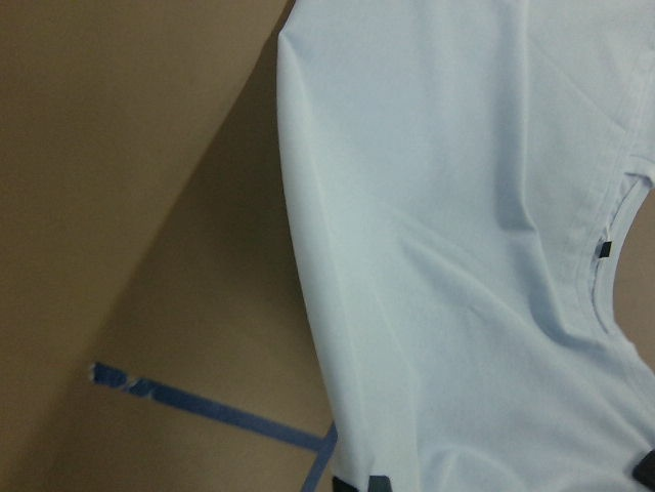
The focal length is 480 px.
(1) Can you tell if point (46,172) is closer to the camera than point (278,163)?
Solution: yep
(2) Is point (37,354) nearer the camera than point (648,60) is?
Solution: yep
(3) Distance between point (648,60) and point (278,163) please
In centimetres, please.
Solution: around 36.4 centimeters
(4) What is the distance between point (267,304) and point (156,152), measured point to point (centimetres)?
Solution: around 10.7 centimeters
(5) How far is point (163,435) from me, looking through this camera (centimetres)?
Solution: around 26.7 centimeters
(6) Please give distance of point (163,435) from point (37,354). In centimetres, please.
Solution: around 8.0 centimeters
